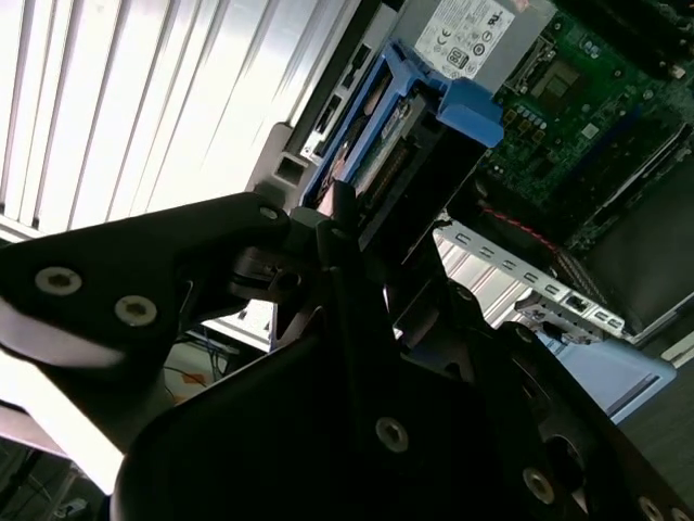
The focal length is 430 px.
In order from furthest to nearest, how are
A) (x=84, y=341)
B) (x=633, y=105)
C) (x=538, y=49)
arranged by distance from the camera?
(x=633, y=105)
(x=538, y=49)
(x=84, y=341)

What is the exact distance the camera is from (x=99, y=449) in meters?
0.064

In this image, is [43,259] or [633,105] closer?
[43,259]

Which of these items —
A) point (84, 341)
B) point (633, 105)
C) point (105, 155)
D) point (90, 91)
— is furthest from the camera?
point (105, 155)

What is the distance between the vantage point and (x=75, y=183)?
19.37 inches

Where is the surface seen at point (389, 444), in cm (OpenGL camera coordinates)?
(0.7, -2.8, -6.5)

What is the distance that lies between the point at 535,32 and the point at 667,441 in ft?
8.377

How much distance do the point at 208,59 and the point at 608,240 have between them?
462 mm

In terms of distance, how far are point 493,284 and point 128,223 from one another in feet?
1.677

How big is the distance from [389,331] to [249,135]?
0.409 m

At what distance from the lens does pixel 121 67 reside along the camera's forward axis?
421mm

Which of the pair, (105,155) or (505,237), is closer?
(505,237)

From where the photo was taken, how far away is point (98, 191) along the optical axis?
496 mm

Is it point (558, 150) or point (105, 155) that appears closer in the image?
point (558, 150)

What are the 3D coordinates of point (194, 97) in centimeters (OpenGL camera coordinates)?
(-15.3, 16.3, -43.3)

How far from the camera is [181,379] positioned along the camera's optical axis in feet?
5.453

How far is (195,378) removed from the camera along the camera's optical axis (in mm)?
1652

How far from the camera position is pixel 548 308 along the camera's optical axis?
1.291 feet

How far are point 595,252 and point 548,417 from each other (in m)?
0.451

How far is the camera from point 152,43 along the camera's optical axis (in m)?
0.408

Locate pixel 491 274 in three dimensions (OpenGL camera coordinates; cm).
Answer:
(18.1, -2.0, -53.1)

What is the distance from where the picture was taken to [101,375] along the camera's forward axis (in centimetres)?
6.6

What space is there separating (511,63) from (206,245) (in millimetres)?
247
